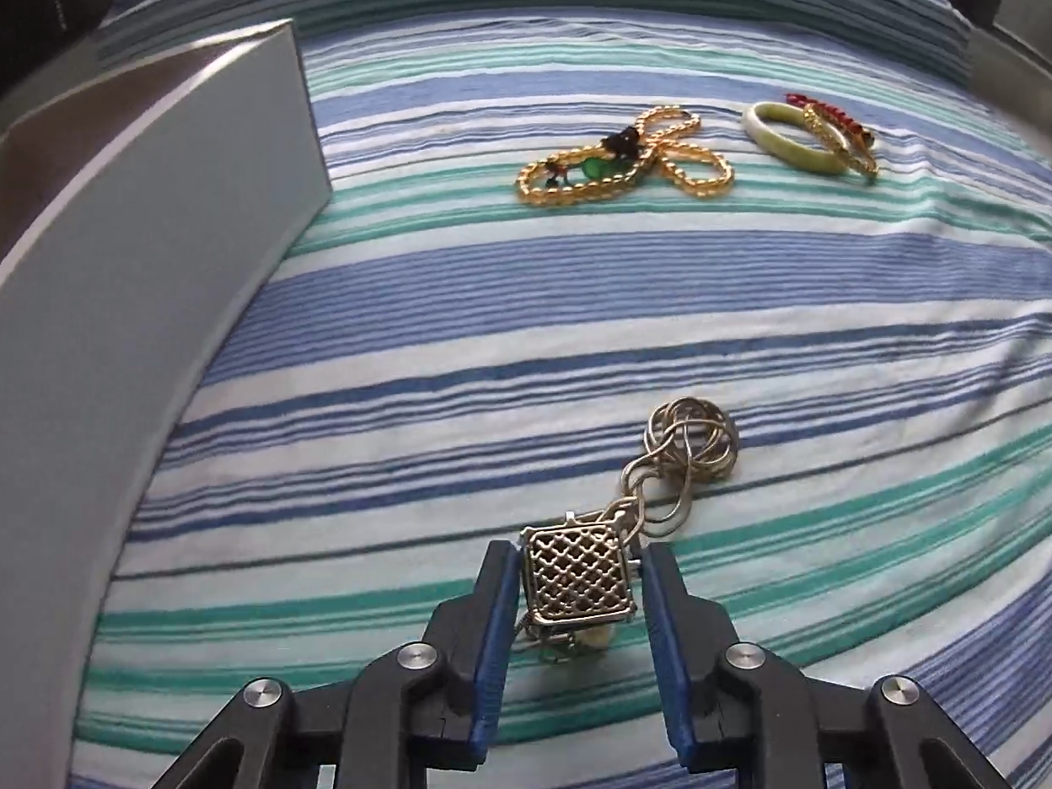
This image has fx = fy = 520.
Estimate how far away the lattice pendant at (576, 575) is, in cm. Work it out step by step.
True size ≈ 2.9 cm
Edges: (569, 512), (582, 628)
Apparent size = √((582 - 569)² + (628 - 512)²) = 117 px
Distance = focal length · true size / apparent size = 520 · 2.9 / 117 = 12.9 cm
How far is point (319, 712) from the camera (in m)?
0.067
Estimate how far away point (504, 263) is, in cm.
20.3
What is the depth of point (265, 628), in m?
0.126
